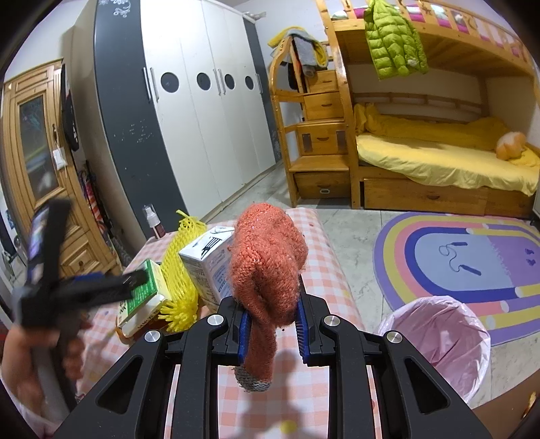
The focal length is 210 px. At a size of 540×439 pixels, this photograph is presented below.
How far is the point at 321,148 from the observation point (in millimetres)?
1499

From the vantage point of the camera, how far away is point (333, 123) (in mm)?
1368

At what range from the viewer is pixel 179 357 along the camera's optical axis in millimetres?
63

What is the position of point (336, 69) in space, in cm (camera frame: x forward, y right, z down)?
(92.9, 38.4, -95.6)

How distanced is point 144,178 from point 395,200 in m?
1.534

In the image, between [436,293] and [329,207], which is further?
[329,207]

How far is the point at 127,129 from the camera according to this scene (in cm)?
87.0

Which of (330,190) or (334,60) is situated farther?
(330,190)

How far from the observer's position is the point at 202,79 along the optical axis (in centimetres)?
131.2

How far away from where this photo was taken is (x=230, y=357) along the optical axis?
6.4 centimetres

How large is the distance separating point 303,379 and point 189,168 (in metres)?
1.473

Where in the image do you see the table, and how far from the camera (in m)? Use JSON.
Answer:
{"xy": [324, 250], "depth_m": 0.360}

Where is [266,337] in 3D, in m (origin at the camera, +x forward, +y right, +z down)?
(0.096, -0.003, 0.055)

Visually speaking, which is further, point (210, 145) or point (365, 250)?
point (210, 145)

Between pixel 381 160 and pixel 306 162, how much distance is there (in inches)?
22.34

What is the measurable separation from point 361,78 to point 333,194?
1.702m

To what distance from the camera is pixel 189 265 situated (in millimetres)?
205

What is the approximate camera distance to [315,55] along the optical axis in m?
1.541
